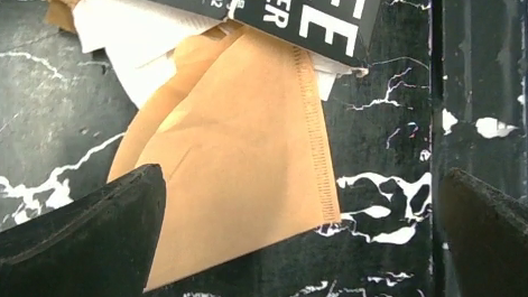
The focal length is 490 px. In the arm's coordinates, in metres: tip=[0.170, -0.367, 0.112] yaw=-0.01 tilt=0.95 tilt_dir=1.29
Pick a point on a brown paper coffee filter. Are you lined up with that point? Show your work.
Brown paper coffee filter: at (239, 147)
Where the gripper would land if lowered straight down: (248, 162)
Error right in the image: about -0.005 m
Error up in the image: about 0.006 m
Image right, in the arm's axes = (cos(yaw), sin(yaw)) = (cos(-0.01), sin(-0.01)) = (1.000, -0.010)
Image up, in the arm's axes = (-sin(yaw), cos(yaw)) = (0.010, 1.000)
Move = error right * image right + error up * image up = -0.005 * (1.000, -0.010) + 0.006 * (0.010, 1.000) = (-0.005, 0.006) m
Goal = tip + move = (0.170, -0.367) + (-0.005, 0.006) = (0.165, -0.361) m
Length of the move = sqrt((-0.005)^2 + 0.006^2) = 0.008 m
Lined up (within 0.02 m)? 0.008 < 0.02, so yes
